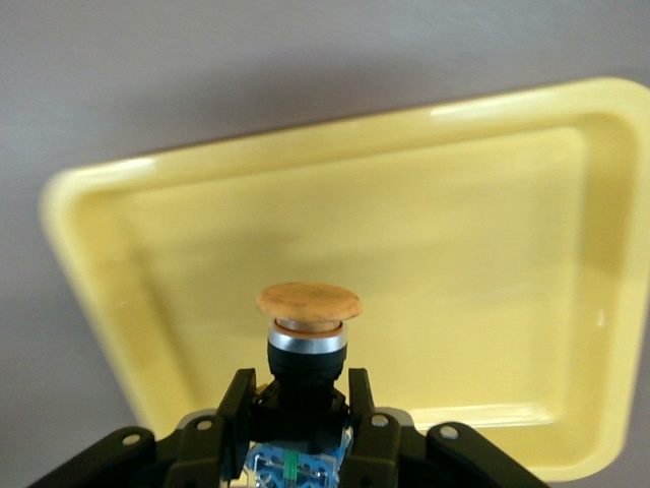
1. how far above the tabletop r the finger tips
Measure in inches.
4.1 in
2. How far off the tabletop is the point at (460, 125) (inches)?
0.7 in
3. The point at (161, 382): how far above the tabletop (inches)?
0.7 in
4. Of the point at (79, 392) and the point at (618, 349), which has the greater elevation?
the point at (618, 349)
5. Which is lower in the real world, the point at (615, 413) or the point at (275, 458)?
the point at (615, 413)
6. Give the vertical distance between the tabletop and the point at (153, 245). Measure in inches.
0.0 in
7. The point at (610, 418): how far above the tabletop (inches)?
1.0 in
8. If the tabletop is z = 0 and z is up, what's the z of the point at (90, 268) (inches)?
1.0 in
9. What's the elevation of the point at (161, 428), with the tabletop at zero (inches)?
1.1 in
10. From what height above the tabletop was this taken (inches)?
9.0 in
